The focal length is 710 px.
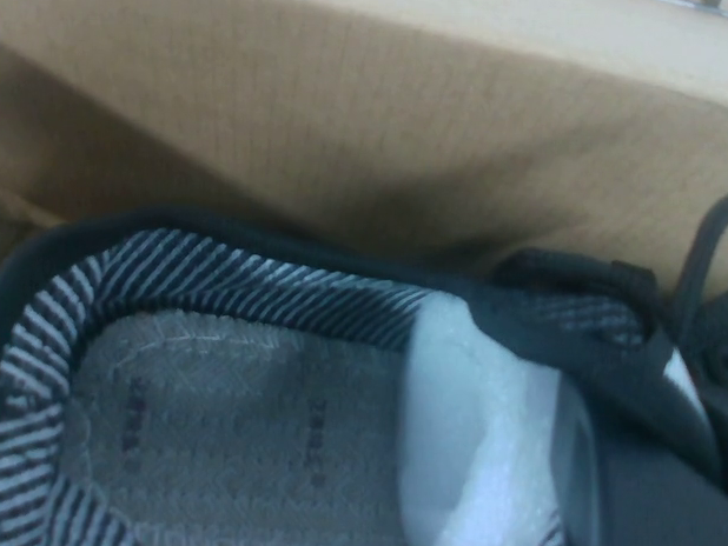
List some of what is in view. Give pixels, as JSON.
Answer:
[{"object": "white stuffing", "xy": [477, 437]}]

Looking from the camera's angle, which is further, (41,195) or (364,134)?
(41,195)

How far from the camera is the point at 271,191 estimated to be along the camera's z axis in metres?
0.200

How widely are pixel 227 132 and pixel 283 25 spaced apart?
41 millimetres

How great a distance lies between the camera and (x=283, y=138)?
0.581 feet

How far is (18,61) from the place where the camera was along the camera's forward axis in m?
0.169

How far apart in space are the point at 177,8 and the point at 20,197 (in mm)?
122

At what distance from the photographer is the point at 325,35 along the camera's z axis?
0.476 feet

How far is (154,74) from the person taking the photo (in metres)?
0.165

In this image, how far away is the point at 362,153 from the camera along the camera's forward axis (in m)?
0.176

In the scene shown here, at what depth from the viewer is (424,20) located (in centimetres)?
13.9

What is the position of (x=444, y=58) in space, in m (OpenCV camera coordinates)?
(0.016, -0.043, 0.145)

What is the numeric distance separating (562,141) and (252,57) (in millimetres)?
70

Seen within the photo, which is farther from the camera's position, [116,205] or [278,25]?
[116,205]

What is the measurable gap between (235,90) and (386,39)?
0.041m

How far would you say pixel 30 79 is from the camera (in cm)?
17.5

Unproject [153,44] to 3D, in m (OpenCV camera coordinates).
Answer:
(-0.045, -0.050, 0.156)
